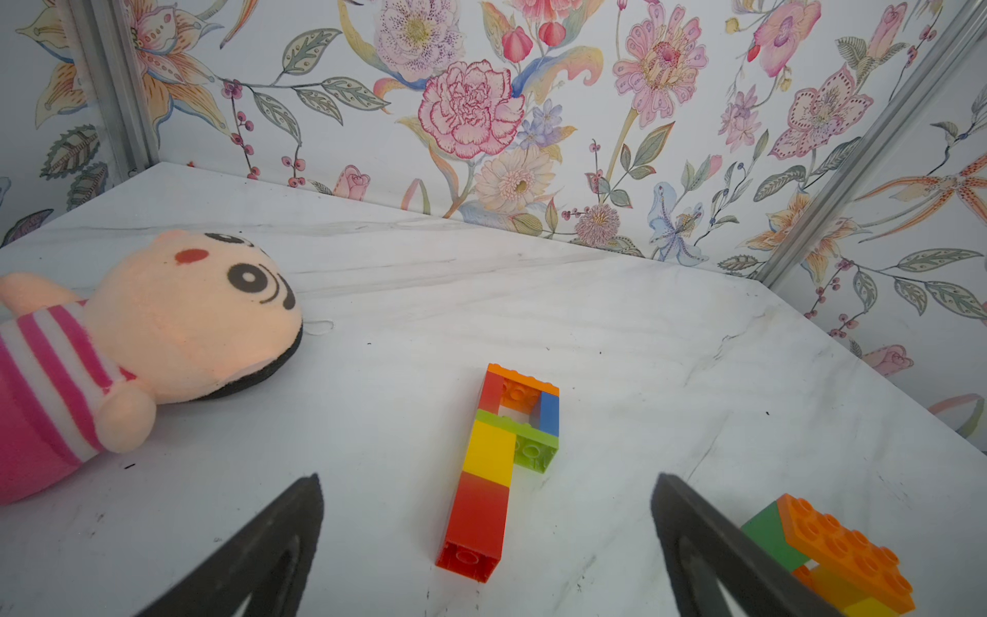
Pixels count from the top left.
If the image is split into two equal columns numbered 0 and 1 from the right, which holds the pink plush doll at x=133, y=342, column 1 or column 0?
Column 1

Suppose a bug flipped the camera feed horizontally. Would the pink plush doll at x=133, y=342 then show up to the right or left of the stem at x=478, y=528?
Right

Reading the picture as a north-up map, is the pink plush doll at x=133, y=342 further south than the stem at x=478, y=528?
No

